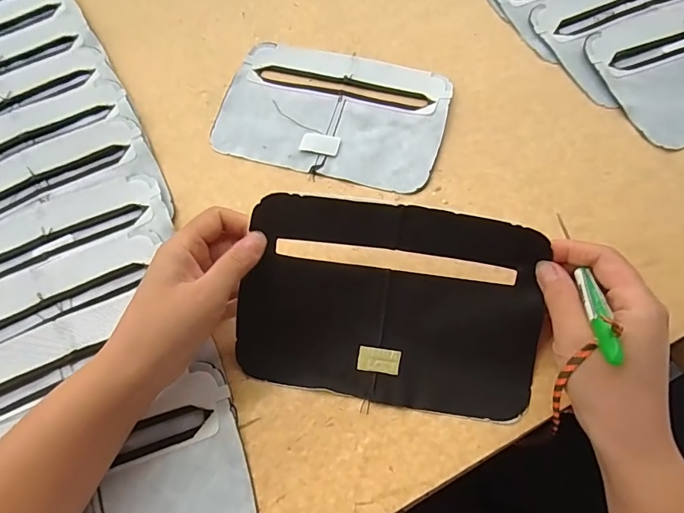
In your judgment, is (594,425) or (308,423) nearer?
(594,425)

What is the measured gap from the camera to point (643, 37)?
39.0 cm

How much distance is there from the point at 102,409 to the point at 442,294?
0.693 ft

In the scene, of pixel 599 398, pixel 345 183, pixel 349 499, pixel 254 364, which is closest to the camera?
pixel 599 398

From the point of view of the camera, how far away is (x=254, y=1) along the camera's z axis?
447 millimetres

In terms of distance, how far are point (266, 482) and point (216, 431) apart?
0.146ft

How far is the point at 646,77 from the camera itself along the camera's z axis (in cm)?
37.5

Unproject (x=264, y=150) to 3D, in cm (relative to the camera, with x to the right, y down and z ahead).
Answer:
(-6.6, -9.0, 37.7)

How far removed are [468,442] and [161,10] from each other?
0.477m

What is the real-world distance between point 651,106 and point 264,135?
0.323m

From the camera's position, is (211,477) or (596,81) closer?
(211,477)

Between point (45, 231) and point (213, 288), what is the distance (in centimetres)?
19.0

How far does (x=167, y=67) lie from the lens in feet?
1.367

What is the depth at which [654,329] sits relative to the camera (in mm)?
234

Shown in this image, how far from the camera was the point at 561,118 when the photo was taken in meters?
0.372

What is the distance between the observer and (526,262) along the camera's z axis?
0.285 metres

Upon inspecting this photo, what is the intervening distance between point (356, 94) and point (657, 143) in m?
0.248

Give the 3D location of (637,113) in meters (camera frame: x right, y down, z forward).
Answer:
(0.243, -0.117, 0.363)

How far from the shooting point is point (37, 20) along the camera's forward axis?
0.437 m

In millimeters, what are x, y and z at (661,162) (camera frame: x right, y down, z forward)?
(252, -74, 349)

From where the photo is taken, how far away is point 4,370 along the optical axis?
0.306m

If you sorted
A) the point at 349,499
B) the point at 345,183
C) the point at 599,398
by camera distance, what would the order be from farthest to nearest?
the point at 345,183, the point at 349,499, the point at 599,398
